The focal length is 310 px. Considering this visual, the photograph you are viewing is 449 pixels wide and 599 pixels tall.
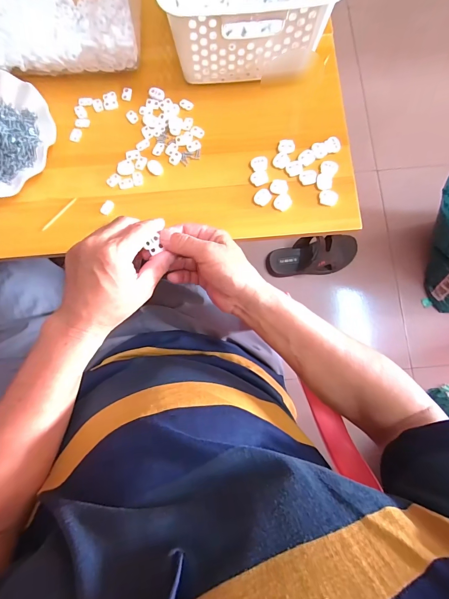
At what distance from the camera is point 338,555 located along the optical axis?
0.586 ft

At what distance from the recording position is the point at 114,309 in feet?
1.015

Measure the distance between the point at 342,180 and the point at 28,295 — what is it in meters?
0.489

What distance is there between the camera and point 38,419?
0.297m

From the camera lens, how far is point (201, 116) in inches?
17.20

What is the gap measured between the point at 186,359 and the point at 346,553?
25.4 centimetres

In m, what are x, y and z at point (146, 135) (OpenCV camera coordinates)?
(-0.107, -0.227, 0.432)

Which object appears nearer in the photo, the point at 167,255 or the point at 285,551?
the point at 285,551

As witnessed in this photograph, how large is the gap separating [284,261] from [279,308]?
0.581 meters

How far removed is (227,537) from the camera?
195 mm

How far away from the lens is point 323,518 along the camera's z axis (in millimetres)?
202

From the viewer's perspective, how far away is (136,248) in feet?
1.043

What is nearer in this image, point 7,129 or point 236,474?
point 236,474

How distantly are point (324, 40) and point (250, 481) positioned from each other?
566 millimetres

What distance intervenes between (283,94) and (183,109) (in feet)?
0.478

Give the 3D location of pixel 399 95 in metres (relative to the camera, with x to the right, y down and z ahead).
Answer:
(0.522, -0.609, 0.935)

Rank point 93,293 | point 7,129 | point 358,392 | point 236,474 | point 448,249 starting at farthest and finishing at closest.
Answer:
1. point 448,249
2. point 7,129
3. point 358,392
4. point 93,293
5. point 236,474

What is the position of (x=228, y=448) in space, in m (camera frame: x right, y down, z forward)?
(0.004, 0.124, 0.261)

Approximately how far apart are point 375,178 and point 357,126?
0.651 ft

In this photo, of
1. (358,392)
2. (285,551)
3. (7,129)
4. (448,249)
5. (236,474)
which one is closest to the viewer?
(285,551)

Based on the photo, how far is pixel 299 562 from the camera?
0.578ft

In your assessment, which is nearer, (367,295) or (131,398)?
(131,398)

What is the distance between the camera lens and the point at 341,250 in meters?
0.858
